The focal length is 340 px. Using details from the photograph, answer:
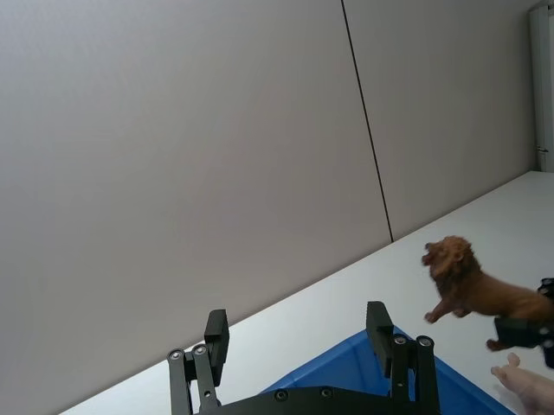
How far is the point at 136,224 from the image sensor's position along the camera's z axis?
487mm

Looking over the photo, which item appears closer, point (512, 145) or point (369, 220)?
point (369, 220)

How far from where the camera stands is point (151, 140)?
47.8 cm

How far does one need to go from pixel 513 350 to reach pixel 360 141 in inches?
14.95

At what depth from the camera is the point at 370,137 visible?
0.620m

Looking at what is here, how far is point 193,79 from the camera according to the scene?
1.596ft

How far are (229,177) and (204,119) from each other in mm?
94

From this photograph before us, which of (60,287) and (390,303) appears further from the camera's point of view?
(390,303)

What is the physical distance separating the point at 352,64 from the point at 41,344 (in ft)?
2.081

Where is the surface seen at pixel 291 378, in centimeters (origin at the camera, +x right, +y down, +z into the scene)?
(1.3, 17.6, 34.0)

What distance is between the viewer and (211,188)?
0.523 m

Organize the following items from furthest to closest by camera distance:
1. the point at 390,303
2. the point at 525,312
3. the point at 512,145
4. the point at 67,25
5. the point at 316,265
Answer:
1. the point at 512,145
2. the point at 316,265
3. the point at 390,303
4. the point at 67,25
5. the point at 525,312

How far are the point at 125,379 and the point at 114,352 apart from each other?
0.047 metres

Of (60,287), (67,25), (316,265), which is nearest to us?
(67,25)

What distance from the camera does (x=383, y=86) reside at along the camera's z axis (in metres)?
0.611

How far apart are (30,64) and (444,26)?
669mm

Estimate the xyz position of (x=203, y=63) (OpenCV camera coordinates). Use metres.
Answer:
(-0.108, -0.200, 0.489)

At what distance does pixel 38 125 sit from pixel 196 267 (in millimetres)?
284

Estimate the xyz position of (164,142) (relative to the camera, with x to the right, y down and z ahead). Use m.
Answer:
(-0.162, -0.086, 0.486)

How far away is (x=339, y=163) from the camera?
60.3 centimetres

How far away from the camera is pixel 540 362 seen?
1.196 ft

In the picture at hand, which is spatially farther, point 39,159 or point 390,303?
point 390,303

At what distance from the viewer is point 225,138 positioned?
1.702ft
